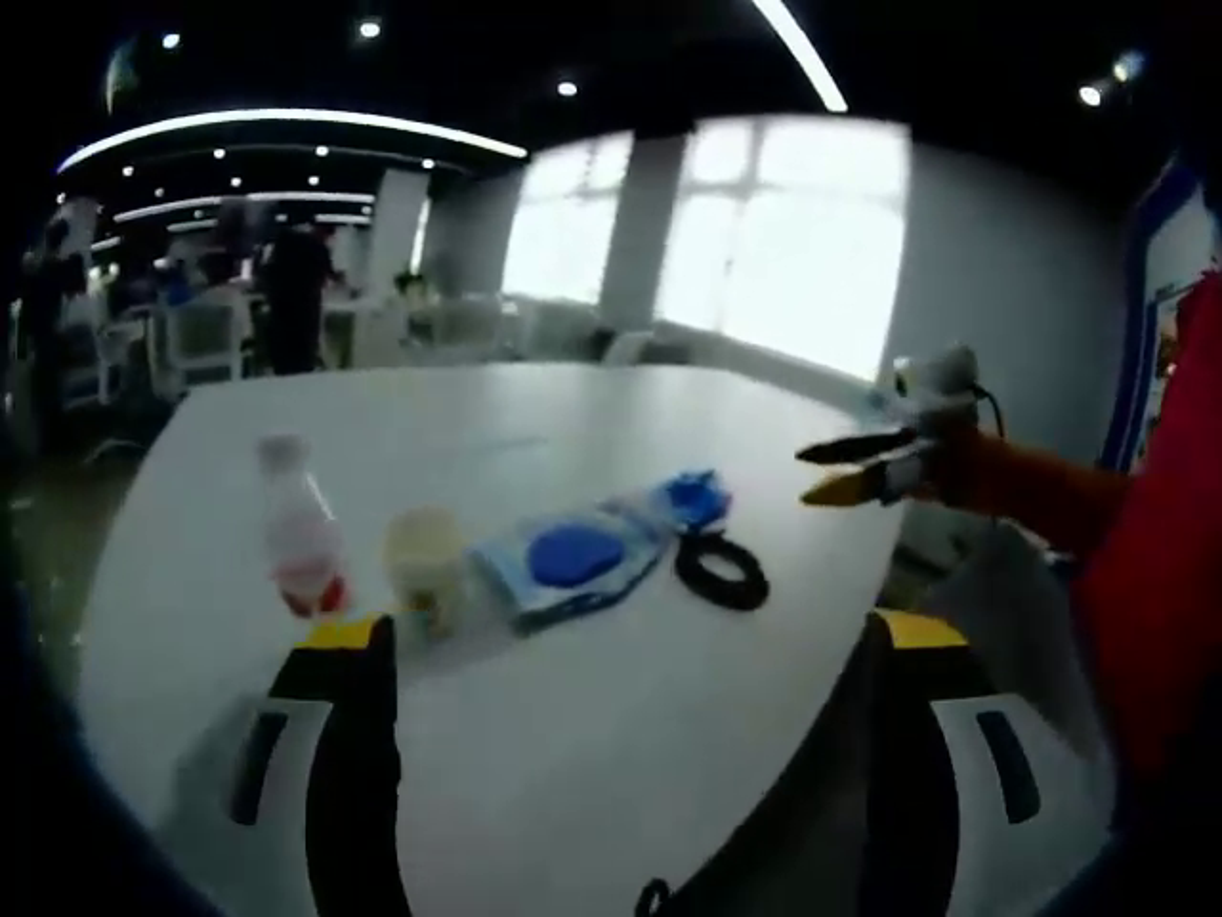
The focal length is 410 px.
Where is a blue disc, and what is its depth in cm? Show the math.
Location: (566, 554)
Opposite edges: (527, 555), (623, 555)
Apparent size = 623 - 527 = 96 px
Physical size ≈ 9.9 cm
Depth = focal length * physical size / apparent size = 410 * 9.9 / 96 = 42.3 cm
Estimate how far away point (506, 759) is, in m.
0.189
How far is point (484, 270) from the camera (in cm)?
463.9
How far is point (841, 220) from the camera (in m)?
2.018
